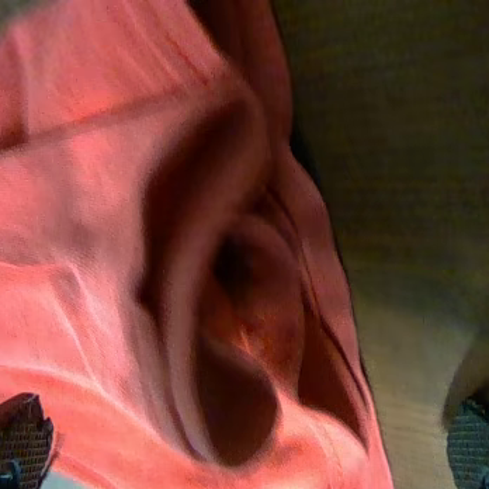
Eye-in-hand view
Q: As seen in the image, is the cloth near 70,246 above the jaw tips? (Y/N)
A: Y
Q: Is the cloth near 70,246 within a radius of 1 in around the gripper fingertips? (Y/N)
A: N
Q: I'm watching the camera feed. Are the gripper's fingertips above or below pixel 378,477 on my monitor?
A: above
